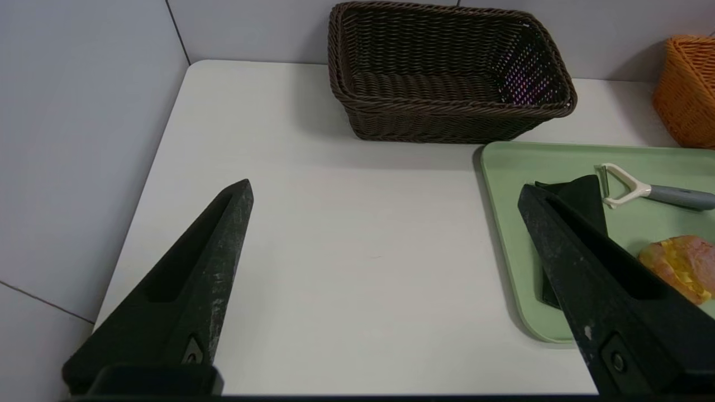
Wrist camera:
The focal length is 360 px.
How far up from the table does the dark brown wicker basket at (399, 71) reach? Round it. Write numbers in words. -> Four inches
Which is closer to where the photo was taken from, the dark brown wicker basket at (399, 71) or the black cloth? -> The black cloth
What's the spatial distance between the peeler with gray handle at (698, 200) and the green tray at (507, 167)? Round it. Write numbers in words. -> Nine inches
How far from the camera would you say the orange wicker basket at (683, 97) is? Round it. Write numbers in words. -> Twenty inches
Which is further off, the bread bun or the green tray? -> The green tray
